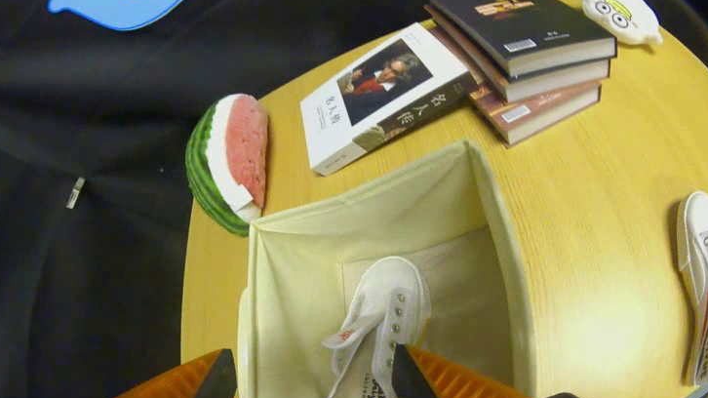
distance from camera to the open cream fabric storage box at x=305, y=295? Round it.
31 centimetres
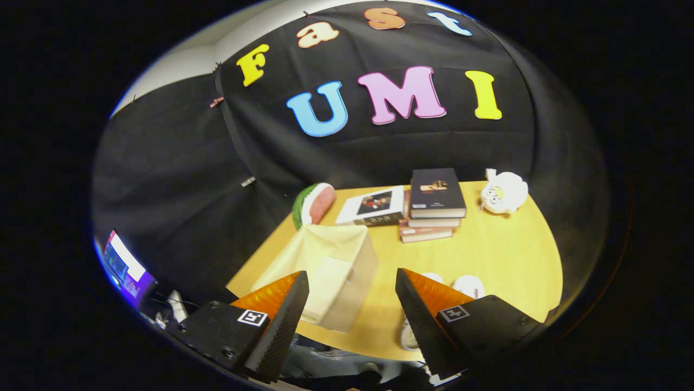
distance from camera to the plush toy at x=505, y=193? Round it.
43 centimetres
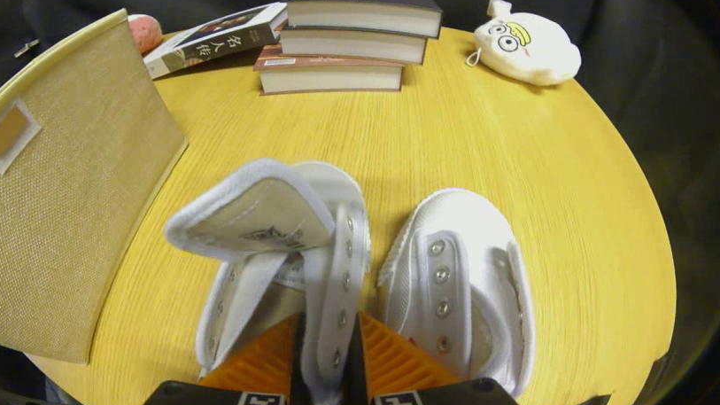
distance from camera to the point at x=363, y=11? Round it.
24 centimetres
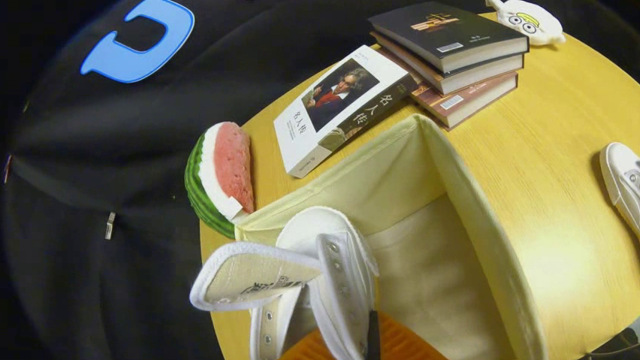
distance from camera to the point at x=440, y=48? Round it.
25 centimetres
